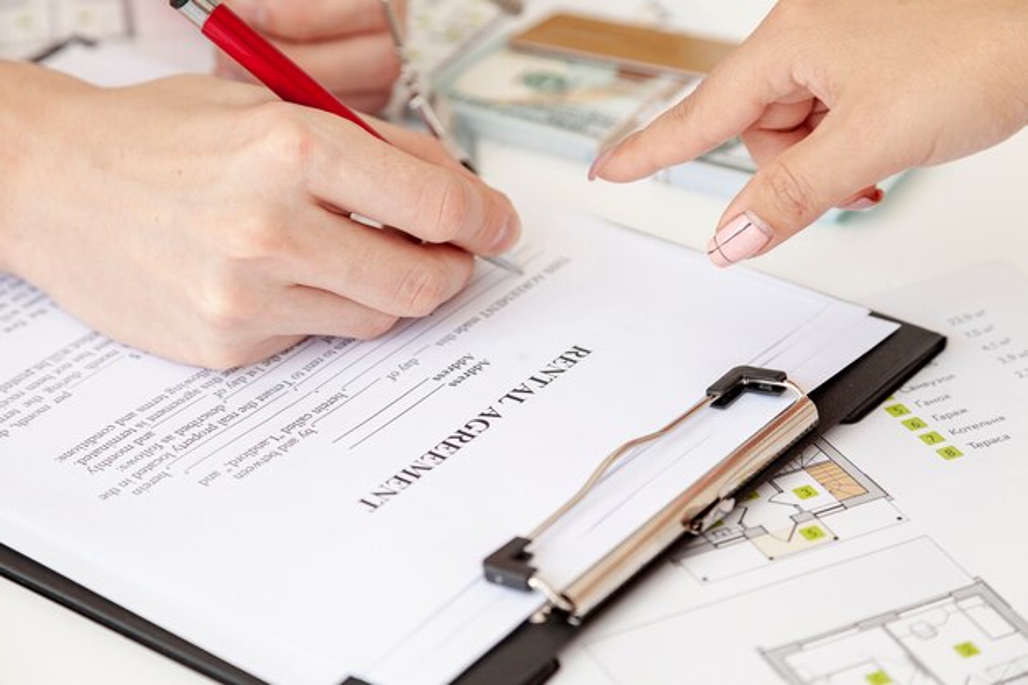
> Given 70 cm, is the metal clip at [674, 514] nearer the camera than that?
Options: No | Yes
Yes
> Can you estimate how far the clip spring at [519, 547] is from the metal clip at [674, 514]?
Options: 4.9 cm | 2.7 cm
4.9 cm
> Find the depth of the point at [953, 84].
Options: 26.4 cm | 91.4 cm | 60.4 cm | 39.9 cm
60.4 cm
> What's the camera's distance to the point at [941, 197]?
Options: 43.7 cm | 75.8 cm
75.8 cm
